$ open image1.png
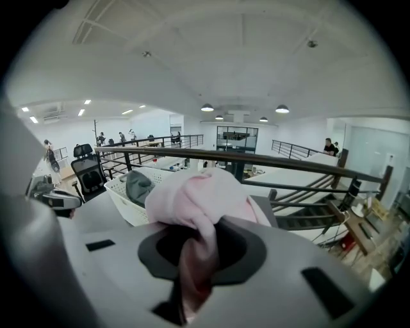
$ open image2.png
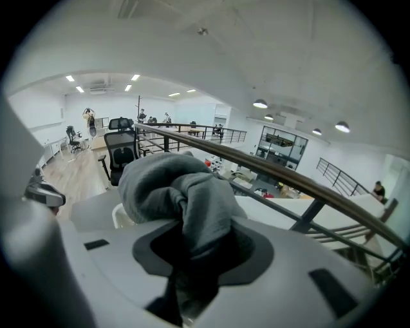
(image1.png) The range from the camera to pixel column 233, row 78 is two hundred eighty-eight centimetres.
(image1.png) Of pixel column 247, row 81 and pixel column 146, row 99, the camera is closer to pixel column 146, row 99.
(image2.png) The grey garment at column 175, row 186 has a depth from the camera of eleven centimetres.
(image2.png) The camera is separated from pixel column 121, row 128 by one hundred twenty-four centimetres.
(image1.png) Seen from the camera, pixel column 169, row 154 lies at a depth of eighty-four centimetres.
